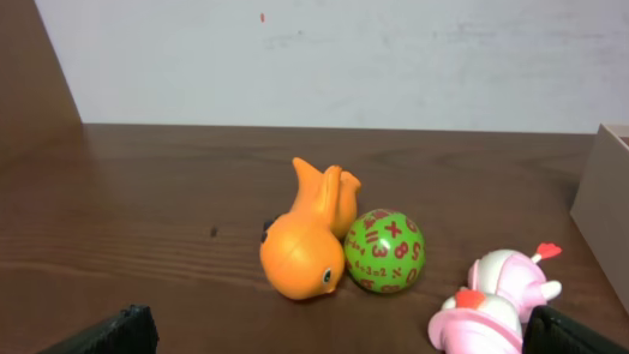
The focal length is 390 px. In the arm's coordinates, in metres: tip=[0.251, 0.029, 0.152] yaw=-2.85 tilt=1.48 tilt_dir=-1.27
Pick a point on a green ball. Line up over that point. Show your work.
Green ball: at (384, 252)
Going straight down, the gripper lands: below the picture
Offset right in the picture ≈ 0.036 m
Offset up in the picture ≈ 0.164 m
Picture right, in the arm's axes = (cos(yaw), sin(yaw)) = (cos(-2.85), sin(-2.85)) = (-0.958, -0.287)
Picture up, in the arm's axes = (-sin(yaw), cos(yaw)) = (0.287, -0.958)
Move = offset right × picture right + offset up × picture up = 0.036 × (-0.958, -0.287) + 0.164 × (0.287, -0.958) = (0.013, -0.167) m
Goal = tip + move = (0.251, 0.029) + (0.013, -0.167) = (0.264, -0.138) m
Length of the move = √(0.013² + (-0.167)²) = 0.168 m
Lined up before the move (within 0.02 m)? 0.168 ≥ 0.02, so no
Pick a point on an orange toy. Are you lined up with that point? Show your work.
Orange toy: at (301, 250)
Going straight down, the gripper lands: below the picture
Offset right in the picture ≈ -0.027 m
Offset up in the picture ≈ 0.165 m
Picture right, in the arm's axes = (cos(yaw), sin(yaw)) = (cos(-2.85), sin(-2.85)) = (-0.958, -0.287)
Picture up, in the arm's axes = (-sin(yaw), cos(yaw)) = (0.287, -0.958)
Move = offset right × picture right + offset up × picture up = -0.027 × (-0.958, -0.287) + 0.165 × (0.287, -0.958) = (0.073, -0.150) m
Goal = tip + move = (0.251, 0.029) + (0.073, -0.150) = (0.324, -0.121) m
Length of the move = √(0.073² + (-0.150)²) = 0.167 m
Lined up (within 0.02 m)? 0.167 ≥ 0.02, so no
